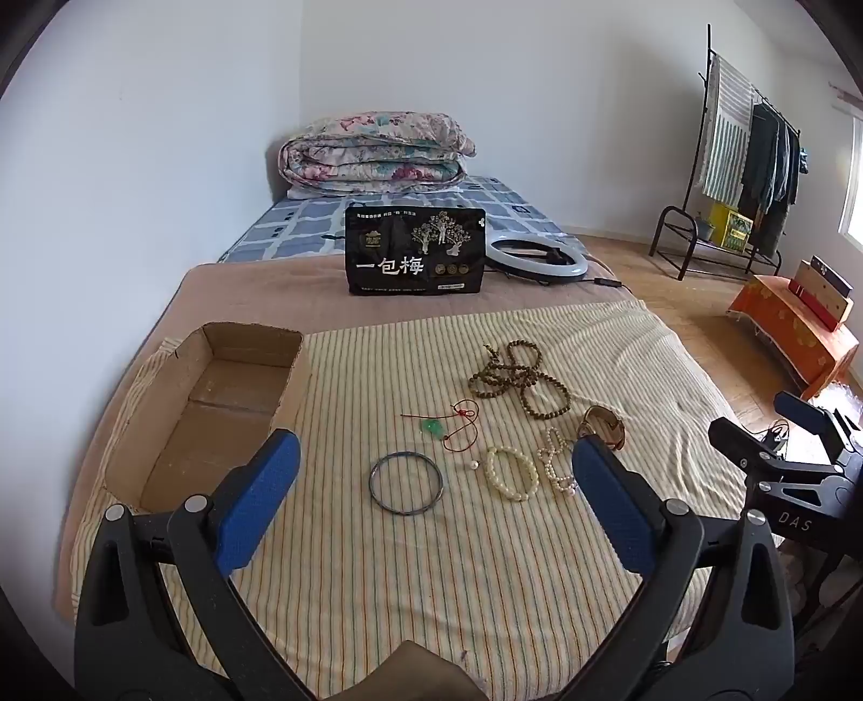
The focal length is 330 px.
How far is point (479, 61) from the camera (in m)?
1.220
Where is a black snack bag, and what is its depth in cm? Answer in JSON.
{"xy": [415, 252], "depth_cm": 54.1}
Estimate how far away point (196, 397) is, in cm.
34.0
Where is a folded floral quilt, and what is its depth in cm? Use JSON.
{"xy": [374, 152], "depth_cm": 107.8}
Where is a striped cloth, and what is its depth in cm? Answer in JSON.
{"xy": [431, 565], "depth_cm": 23.7}
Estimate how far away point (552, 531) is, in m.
0.261
